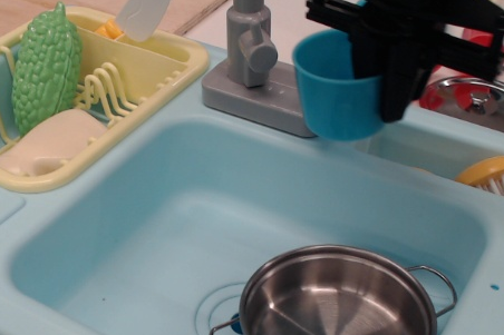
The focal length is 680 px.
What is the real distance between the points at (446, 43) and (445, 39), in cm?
0.3
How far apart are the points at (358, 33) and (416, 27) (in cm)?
2.7
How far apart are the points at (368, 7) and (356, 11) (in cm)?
1.2
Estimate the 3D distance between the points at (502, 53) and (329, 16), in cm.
8.5
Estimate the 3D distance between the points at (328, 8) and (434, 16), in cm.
6.0
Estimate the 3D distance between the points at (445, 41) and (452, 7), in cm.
1.8
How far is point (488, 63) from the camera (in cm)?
30.2
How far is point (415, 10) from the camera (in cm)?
29.8
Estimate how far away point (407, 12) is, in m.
0.30
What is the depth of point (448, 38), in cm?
31.3
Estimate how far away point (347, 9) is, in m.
0.33
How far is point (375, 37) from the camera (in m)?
0.32
